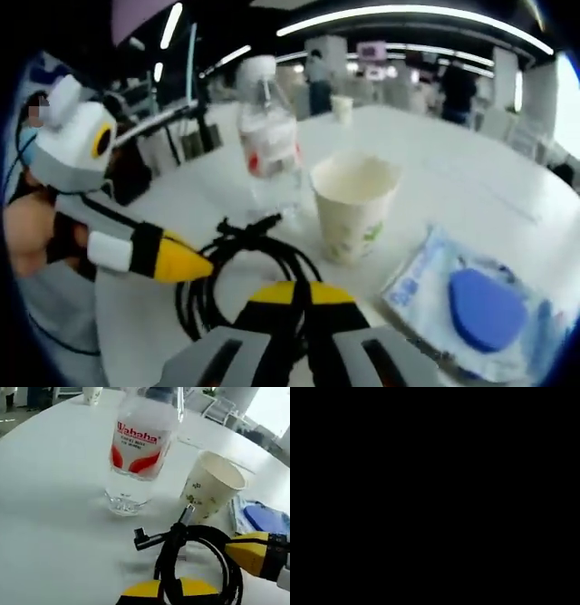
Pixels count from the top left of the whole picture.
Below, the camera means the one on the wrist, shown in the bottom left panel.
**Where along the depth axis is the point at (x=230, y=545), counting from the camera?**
Roughly 14.2 cm

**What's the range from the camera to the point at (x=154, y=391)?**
Roughly 10.7 cm

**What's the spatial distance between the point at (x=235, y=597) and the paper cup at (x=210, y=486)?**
Roughly 12.5 cm

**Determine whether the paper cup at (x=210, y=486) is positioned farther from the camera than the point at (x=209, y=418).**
No

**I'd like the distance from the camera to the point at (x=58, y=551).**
Roughly 14.0 cm

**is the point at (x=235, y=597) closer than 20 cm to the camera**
Yes

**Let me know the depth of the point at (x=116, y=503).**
Roughly 18.6 cm

